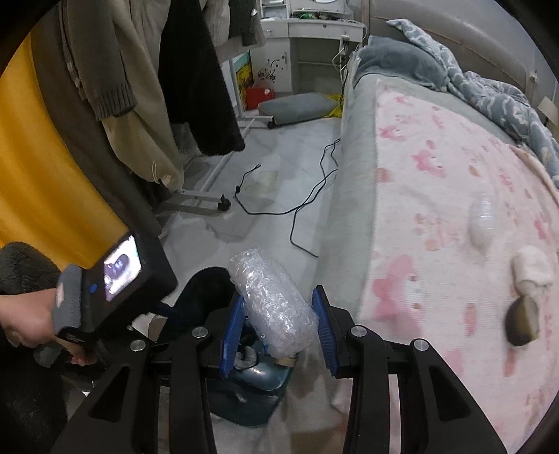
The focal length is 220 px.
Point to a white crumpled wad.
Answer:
(532, 269)

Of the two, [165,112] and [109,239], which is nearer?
[165,112]

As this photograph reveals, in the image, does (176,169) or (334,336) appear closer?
(334,336)

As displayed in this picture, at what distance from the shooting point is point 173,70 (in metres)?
0.345

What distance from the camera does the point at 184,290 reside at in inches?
12.80

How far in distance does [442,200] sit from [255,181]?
2.499 ft

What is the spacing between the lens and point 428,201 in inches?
7.61

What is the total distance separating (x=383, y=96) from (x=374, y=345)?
1.774 feet

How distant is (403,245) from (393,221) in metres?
0.031

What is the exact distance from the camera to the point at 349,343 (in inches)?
2.78

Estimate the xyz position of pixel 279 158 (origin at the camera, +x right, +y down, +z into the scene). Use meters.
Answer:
(0.003, -0.357, 0.954)

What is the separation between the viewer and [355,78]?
675 millimetres

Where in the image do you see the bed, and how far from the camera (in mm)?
(436, 209), 185 mm

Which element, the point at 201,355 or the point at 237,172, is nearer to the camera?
the point at 201,355

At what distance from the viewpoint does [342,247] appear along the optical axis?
0.228 metres

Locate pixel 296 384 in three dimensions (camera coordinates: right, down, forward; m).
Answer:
(0.017, 0.139, 0.165)

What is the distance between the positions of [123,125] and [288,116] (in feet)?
3.182

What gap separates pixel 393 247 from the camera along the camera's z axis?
6.78 inches

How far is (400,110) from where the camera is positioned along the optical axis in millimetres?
340
